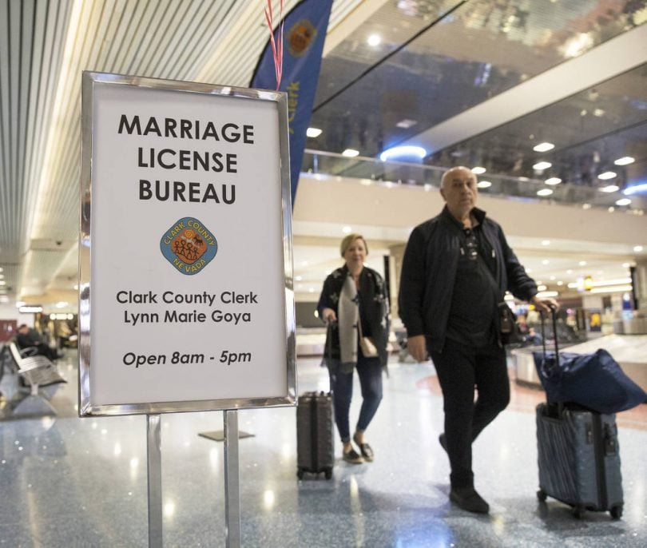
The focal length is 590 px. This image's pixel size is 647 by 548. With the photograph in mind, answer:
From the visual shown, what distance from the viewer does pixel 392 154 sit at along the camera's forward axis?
15.6m

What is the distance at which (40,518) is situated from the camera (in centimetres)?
285

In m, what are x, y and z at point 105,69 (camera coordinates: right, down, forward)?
(-2.54, -2.38, 6.88)

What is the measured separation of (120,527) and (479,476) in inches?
77.6

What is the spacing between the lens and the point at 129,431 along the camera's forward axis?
5367 millimetres

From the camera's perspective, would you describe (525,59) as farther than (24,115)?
Yes

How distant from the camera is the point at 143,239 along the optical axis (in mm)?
1369

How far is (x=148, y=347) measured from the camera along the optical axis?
136cm

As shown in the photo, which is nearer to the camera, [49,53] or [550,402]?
[550,402]

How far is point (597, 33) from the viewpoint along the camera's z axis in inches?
350

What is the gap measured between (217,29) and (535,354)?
470 cm

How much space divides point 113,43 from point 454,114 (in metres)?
8.06

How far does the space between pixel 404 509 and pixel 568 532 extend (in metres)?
0.73

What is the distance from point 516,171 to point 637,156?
10.2ft

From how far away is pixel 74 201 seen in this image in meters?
13.0

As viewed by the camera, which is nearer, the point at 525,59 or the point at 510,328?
the point at 510,328

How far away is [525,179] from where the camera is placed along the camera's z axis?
16.5m

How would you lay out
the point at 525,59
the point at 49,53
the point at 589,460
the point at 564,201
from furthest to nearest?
1. the point at 564,201
2. the point at 525,59
3. the point at 49,53
4. the point at 589,460

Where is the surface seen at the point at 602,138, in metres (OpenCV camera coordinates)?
(6.71, -3.25, 14.16)

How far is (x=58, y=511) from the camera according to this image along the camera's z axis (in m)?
2.96

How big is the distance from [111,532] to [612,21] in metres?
9.16

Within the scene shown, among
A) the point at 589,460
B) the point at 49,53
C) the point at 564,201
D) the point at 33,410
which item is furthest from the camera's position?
the point at 564,201

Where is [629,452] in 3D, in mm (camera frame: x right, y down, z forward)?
(2023, 1179, 3891)
